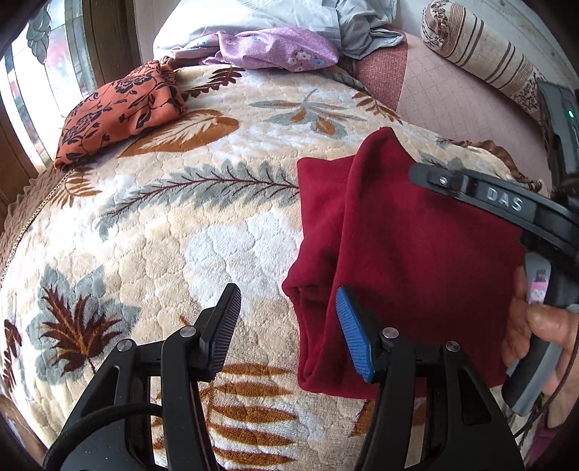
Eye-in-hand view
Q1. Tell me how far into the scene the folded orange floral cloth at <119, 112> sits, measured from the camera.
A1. 21.6 centimetres

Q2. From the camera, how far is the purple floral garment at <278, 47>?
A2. 28.6 centimetres

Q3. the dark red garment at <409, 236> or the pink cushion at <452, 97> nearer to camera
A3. The dark red garment

